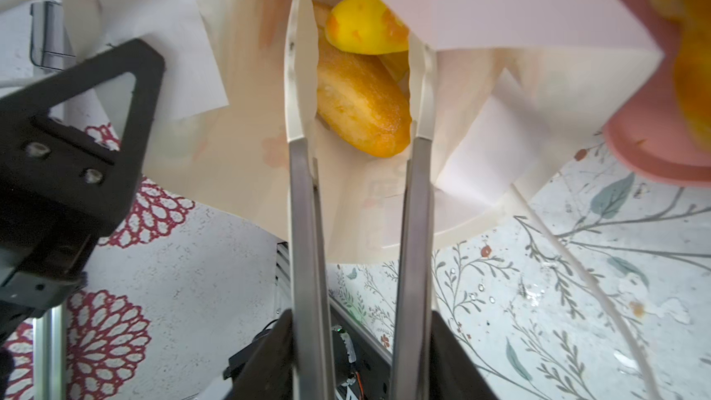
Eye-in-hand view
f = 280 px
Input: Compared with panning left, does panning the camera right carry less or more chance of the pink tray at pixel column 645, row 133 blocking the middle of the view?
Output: More.
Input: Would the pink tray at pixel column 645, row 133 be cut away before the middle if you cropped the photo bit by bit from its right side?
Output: Yes.
